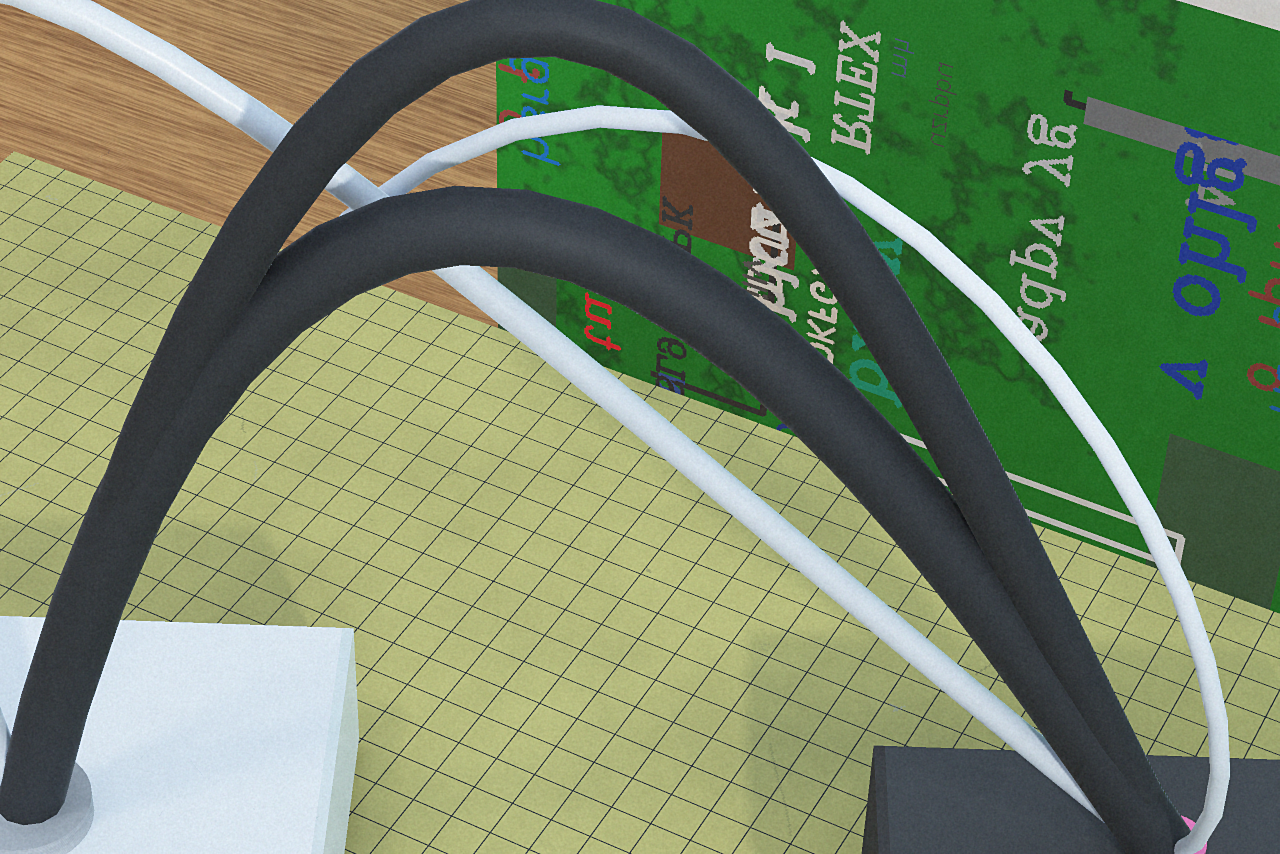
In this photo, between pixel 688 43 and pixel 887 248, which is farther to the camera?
pixel 887 248

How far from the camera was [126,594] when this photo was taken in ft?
1.715

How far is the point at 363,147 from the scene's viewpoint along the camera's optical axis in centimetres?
189.5

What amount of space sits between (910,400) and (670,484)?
22.2 cm

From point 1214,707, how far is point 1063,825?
0.257 feet

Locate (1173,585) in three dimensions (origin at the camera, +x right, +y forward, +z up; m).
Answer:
(0.086, 0.488, -0.026)

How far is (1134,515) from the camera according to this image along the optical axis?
0.481m

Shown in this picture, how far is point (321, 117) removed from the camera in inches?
17.59

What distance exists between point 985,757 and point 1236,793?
0.160ft

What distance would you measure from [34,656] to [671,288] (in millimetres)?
148

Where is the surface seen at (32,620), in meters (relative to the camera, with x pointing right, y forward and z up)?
(-0.123, 0.612, -0.039)

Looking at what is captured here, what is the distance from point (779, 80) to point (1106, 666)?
39.2 centimetres

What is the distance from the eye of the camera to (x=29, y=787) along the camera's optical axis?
0.557 m

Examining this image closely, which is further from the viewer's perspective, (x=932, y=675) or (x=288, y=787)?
(x=288, y=787)

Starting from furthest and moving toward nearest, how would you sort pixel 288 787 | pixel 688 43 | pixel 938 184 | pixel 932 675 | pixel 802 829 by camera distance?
pixel 938 184
pixel 802 829
pixel 288 787
pixel 932 675
pixel 688 43

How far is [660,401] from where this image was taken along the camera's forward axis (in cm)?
72.5

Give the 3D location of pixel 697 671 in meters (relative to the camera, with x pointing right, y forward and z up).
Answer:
(0.013, 0.657, -0.053)

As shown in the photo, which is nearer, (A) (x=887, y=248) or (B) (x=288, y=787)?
(B) (x=288, y=787)

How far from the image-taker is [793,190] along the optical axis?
0.453 metres

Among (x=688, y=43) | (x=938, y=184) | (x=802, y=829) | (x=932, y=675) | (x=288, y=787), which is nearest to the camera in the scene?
(x=688, y=43)

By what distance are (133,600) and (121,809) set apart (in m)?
0.101

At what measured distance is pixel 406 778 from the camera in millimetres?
631

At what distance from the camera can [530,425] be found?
71.7 cm
